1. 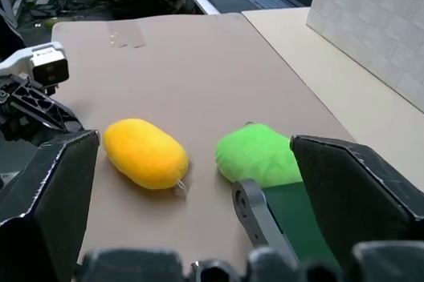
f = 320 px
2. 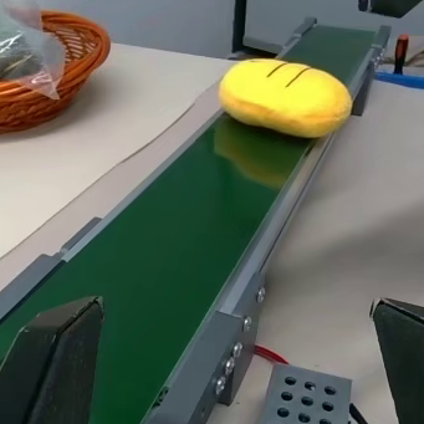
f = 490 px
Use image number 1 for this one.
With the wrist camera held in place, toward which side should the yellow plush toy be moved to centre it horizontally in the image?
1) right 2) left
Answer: 1
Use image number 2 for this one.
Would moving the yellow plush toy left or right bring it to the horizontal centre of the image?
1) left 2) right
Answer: 1
